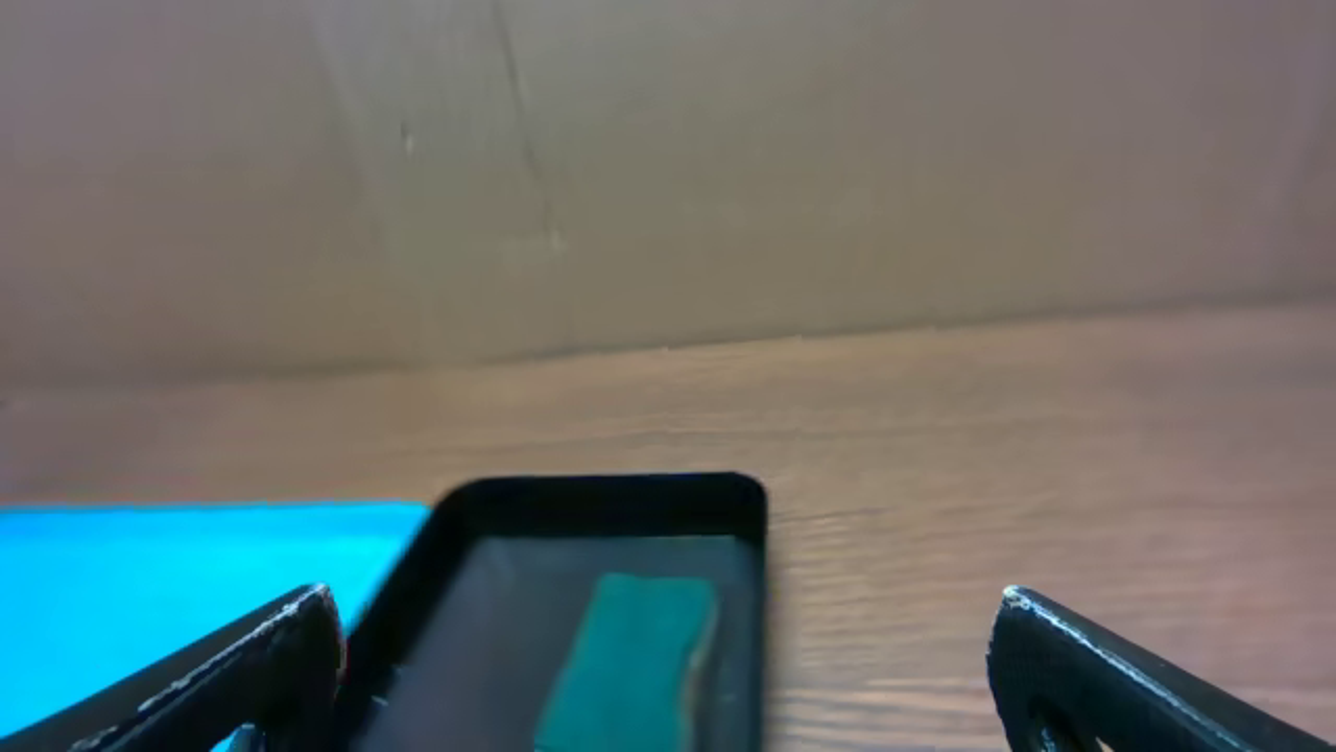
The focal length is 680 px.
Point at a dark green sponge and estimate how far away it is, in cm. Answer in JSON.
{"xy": [618, 709], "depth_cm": 25.7}
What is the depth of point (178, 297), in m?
0.68
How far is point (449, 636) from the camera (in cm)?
34.4
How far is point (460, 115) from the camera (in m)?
0.56
